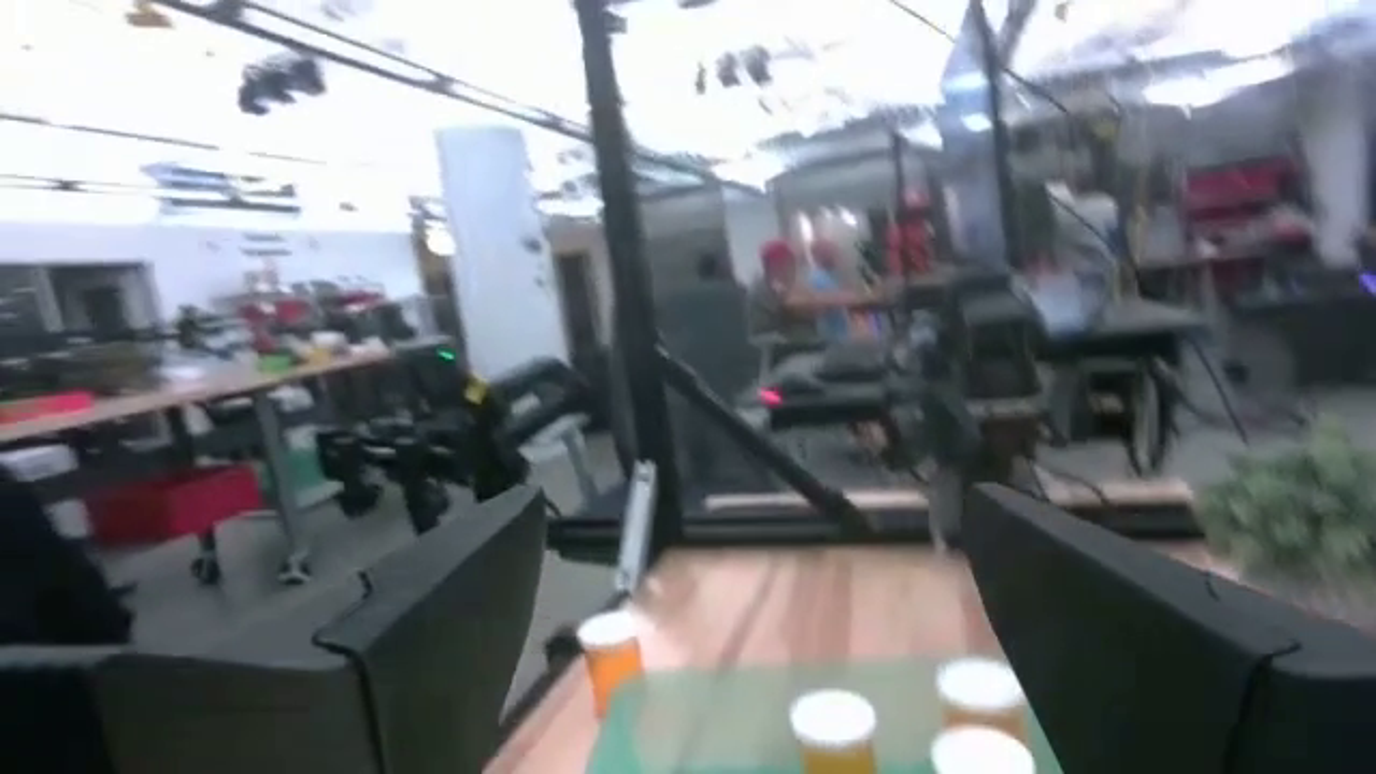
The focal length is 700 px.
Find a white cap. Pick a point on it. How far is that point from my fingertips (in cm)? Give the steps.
Where the fingertips would meet: pixel (760, 510), depth ≈ 10.9 cm
White cap: pixel (833, 719), depth ≈ 37.3 cm
Forward = object depth - fingertip depth = 37.3 - 10.9 = 26.4 cm
Right of the fingertips ≈ 6.5 cm
Down from the fingertips ≈ 15.7 cm
Total distance = √(forward² + right² + down²) = √(26.4² + 6.5² + 15.7²) = 31.4 cm
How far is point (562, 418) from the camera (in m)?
1.01
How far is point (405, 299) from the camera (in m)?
4.55
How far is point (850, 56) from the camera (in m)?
3.29
